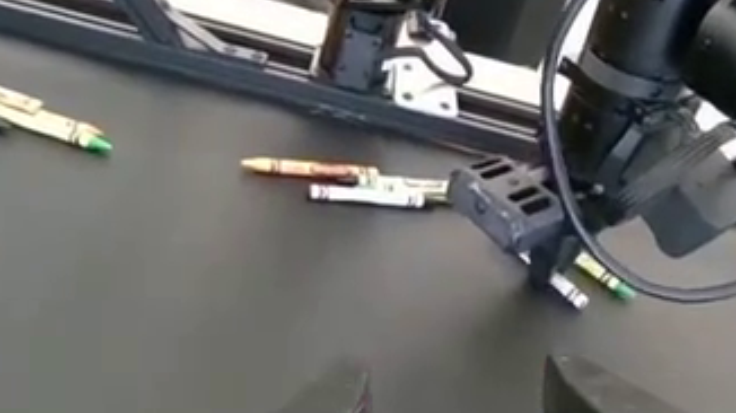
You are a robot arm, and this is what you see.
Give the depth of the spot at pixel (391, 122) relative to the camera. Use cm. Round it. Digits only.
58

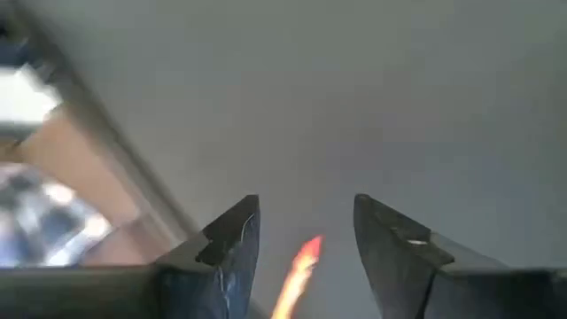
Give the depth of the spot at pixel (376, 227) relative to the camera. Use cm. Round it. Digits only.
8

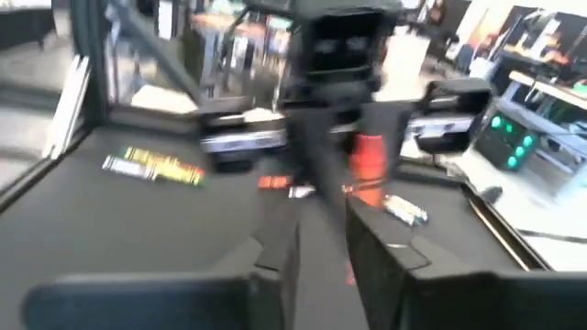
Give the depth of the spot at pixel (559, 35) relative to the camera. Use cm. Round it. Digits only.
324

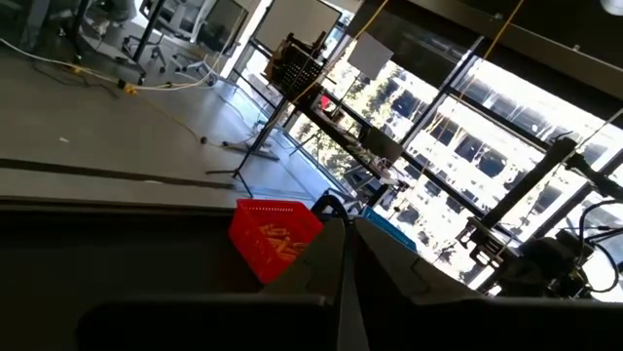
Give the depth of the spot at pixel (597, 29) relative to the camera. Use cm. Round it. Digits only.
247

